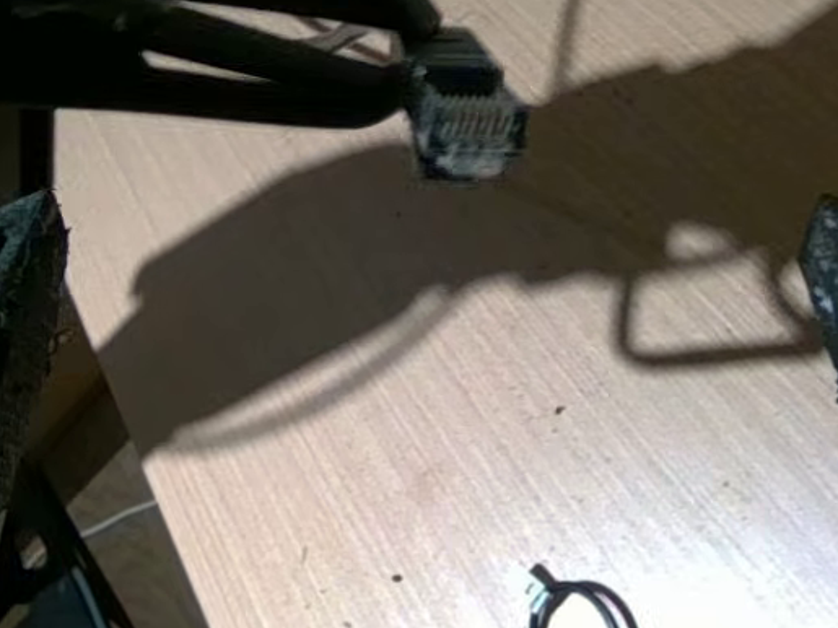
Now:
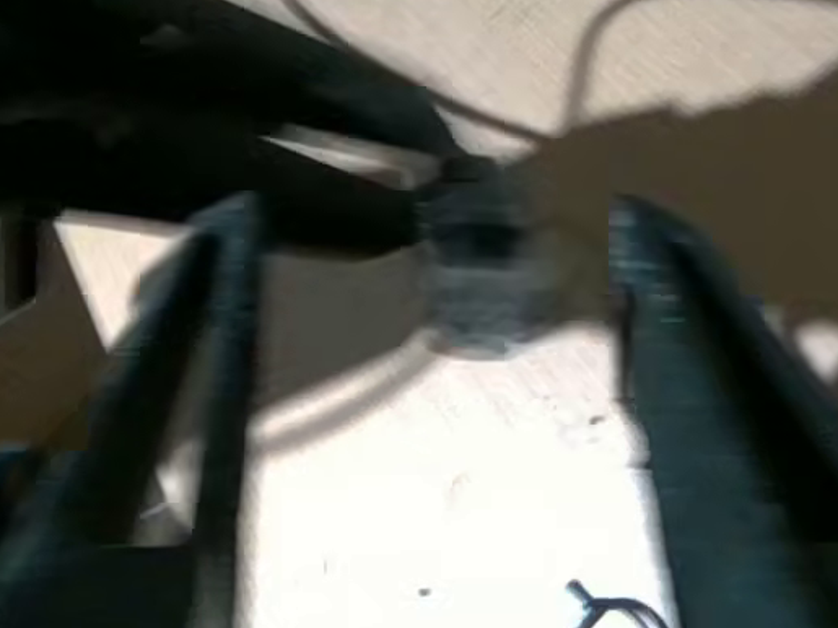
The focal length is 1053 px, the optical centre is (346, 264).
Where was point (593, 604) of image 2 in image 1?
[555, 587]
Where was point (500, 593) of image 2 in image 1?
[469, 577]
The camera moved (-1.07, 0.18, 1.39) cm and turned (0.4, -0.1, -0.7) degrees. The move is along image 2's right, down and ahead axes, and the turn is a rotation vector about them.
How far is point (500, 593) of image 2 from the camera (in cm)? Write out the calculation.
Same point in image 1: (469, 577)
Lens distortion: small
With the camera's turn undone = (469, 577) rotated by (-0.4, 0.1, 0.7) degrees = (467, 587)
Parallax in x = 467 - 500 = -33 px
Pixels from centre = 467 - 346 = 121 px
Depth = (focal length * move right - pixels from centre * move ahead) / parallax = (1053 * (-1.07) - 121 * 1.39) / (-33) = (-1126.71 - 168.19) / (-33) = -1294.9 / (-33) = 39.2 cm
